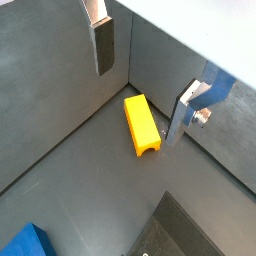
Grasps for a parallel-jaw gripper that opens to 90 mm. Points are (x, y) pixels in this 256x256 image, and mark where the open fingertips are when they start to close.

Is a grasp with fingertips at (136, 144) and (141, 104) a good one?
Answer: No

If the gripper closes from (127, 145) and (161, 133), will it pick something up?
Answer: Yes

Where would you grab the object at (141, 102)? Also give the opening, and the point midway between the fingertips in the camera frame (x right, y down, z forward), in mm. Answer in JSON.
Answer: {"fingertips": [[123, 137], [158, 123]], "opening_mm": 82, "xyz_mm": [36, 2, 340]}

